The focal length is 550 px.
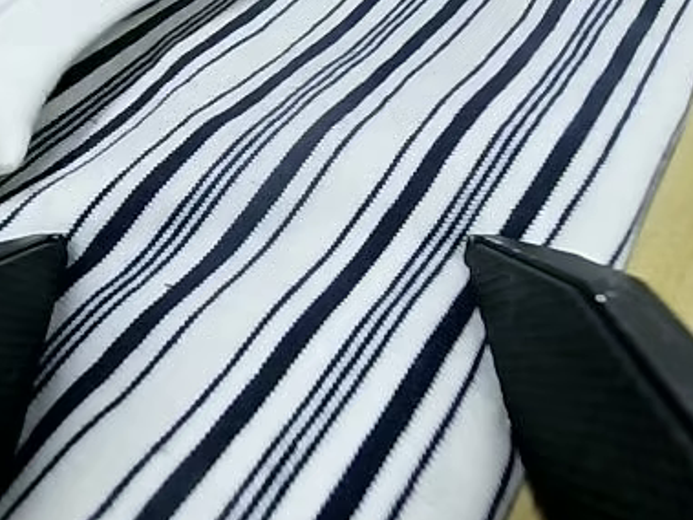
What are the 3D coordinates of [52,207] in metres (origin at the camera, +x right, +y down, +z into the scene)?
(-0.054, -0.009, 0.095)

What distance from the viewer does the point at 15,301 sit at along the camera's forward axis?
7.6cm

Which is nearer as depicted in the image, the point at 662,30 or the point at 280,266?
the point at 280,266

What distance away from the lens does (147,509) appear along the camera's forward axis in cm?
7.4

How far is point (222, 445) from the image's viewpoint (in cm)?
8.2

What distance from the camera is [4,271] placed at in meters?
0.073

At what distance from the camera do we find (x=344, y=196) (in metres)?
0.108

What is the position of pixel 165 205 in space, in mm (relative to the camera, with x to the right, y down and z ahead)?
(-33, -10, 97)

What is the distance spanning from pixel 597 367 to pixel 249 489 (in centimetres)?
4.8

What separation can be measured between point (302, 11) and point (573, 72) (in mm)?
66

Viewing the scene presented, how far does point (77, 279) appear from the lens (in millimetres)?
90

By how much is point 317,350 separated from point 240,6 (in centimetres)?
9.4

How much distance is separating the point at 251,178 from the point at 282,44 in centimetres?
4.5

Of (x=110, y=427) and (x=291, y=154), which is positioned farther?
(x=291, y=154)

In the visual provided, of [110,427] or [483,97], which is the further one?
[483,97]

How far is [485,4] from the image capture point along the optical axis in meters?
0.144

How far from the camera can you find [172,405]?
8.2cm

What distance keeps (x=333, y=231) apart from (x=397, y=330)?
2.2 centimetres

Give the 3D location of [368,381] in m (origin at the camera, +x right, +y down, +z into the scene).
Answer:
(0.003, 0.019, 0.091)

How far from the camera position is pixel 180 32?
0.127 metres

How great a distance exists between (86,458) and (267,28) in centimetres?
10.4
